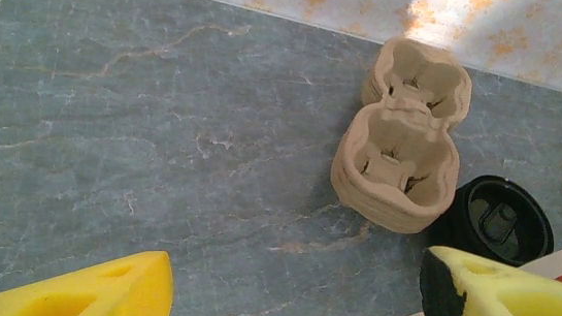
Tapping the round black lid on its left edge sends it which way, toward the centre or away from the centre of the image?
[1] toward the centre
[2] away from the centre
2

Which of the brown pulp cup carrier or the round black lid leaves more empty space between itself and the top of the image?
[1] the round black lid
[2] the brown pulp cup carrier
1

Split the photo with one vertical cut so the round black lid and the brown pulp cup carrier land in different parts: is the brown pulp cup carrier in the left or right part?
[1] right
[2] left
2

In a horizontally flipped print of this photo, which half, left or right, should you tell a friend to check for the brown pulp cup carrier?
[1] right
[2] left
2

